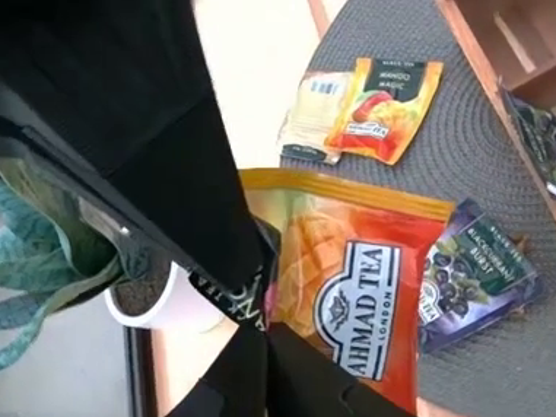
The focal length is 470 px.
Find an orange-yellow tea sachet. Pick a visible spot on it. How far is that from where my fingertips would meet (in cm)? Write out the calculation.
Where the fingertips would meet: at (266, 347), depth ≈ 11.0 cm
Orange-yellow tea sachet: at (391, 85), depth ≈ 33.9 cm
Forward = object depth − fingertip depth = 33.9 − 11.0 = 22.9 cm
Right of the fingertips ≈ 11.2 cm
Down from the fingertips ≈ -14.9 cm
Straight-line distance = √(forward² + right² + down²) = √(22.9² + 11.2² + (-14.9)²) = 29.5 cm
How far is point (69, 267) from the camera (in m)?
0.316
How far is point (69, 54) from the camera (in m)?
0.078
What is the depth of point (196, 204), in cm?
9.4
